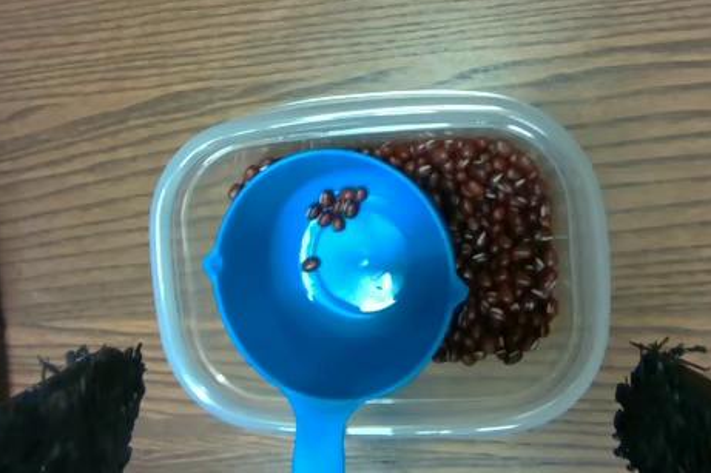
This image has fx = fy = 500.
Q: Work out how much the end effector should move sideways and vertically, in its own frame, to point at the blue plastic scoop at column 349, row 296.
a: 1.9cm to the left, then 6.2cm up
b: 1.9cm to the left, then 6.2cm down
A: b: 1.9cm to the left, then 6.2cm down
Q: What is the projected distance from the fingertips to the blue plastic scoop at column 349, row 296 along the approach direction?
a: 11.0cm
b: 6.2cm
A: a: 11.0cm
